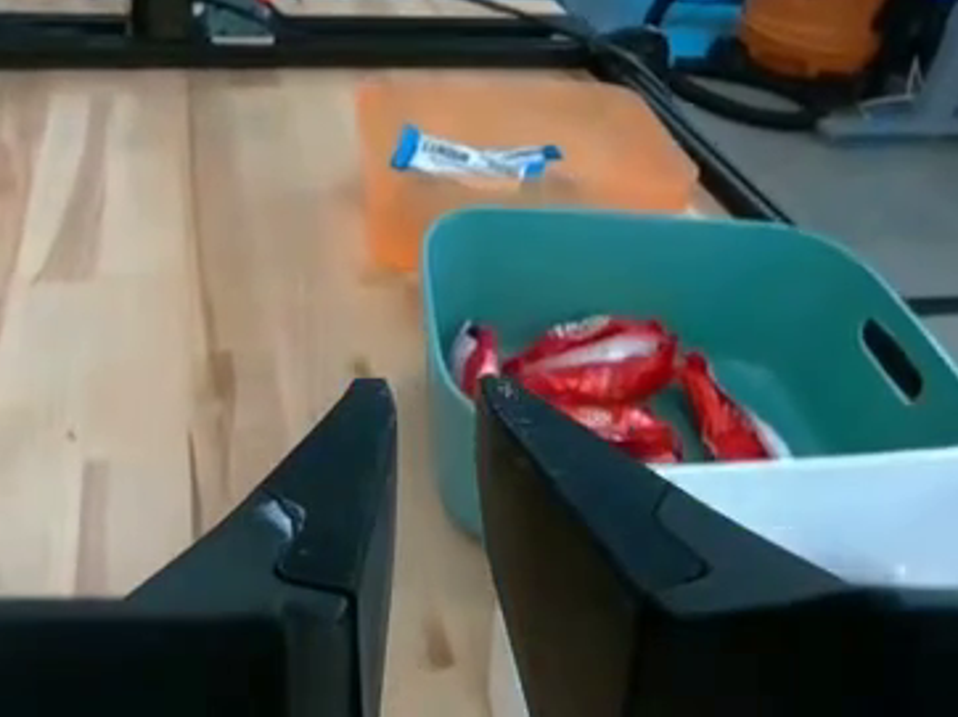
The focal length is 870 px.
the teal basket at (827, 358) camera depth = 39.9 centimeters
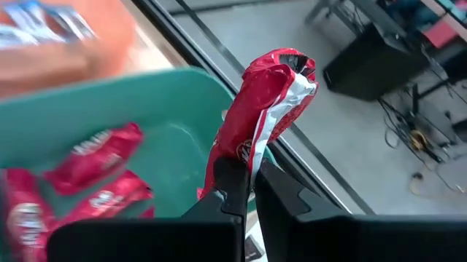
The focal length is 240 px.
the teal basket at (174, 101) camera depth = 24.7 centimeters
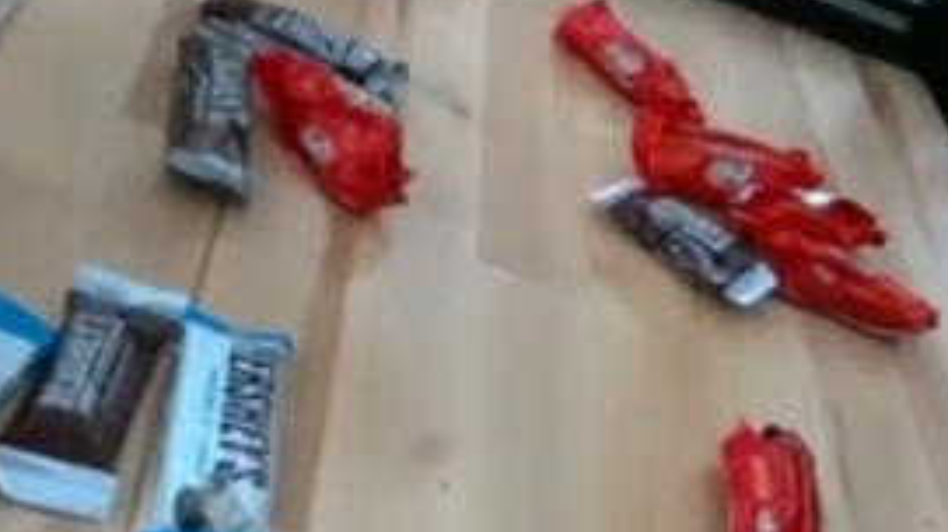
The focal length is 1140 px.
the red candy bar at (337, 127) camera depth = 39.2 centimeters
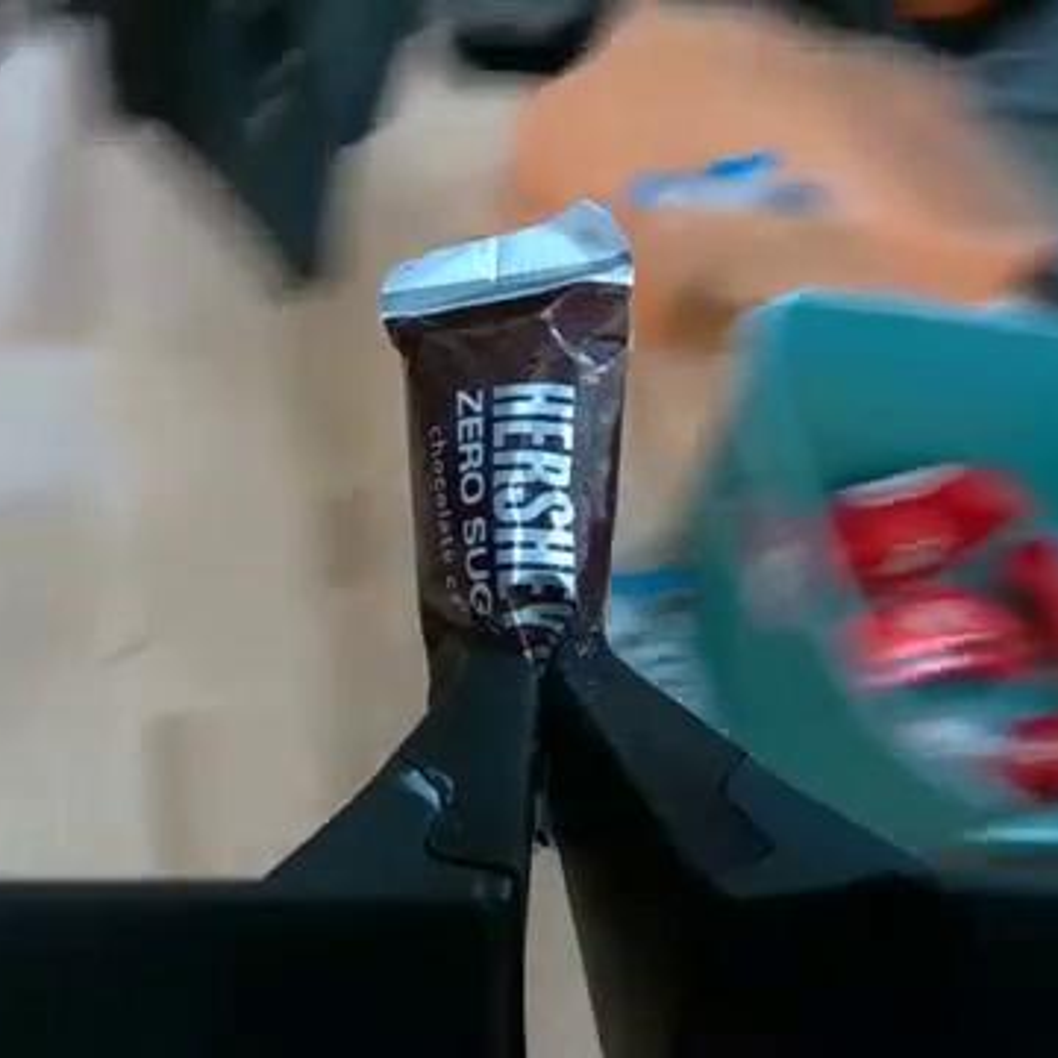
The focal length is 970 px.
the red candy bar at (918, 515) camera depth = 30.0 centimeters
